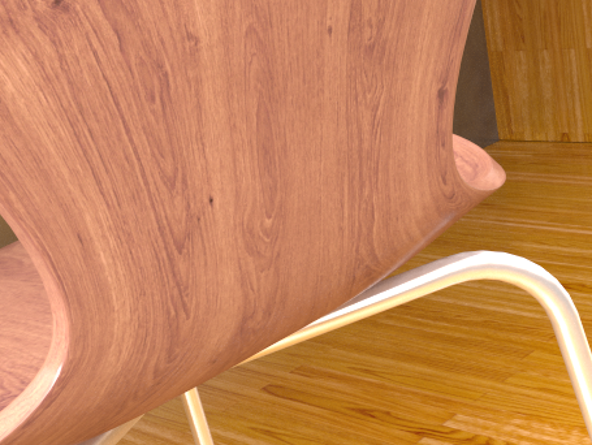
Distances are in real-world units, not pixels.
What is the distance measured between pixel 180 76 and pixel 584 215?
1411 millimetres

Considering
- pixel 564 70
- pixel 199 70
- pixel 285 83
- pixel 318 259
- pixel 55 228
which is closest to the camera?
pixel 55 228

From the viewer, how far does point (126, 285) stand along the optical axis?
332mm

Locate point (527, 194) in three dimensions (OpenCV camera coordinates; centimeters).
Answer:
(36, -4, 181)

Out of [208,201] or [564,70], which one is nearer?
[208,201]

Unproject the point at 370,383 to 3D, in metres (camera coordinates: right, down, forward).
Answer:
(0.08, 0.17, 1.25)

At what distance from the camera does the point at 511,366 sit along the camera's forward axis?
1231 millimetres

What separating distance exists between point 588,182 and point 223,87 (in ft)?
5.09

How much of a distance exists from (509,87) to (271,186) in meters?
1.81

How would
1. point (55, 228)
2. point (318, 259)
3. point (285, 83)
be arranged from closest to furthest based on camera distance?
1. point (55, 228)
2. point (285, 83)
3. point (318, 259)

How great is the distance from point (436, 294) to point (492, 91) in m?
0.78

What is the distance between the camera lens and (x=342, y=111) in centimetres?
38

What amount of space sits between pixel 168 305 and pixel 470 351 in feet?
3.19

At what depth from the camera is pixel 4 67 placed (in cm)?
29

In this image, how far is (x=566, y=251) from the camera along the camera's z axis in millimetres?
1536

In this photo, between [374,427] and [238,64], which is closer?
[238,64]

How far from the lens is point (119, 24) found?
307mm

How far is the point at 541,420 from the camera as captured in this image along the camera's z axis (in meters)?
1.11

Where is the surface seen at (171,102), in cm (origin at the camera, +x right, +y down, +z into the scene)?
(-4, -3, 33)

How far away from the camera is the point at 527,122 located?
6.93ft

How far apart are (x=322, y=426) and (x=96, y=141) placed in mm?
890

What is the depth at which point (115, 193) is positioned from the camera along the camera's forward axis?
0.32 m

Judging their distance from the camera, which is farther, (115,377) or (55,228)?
(115,377)
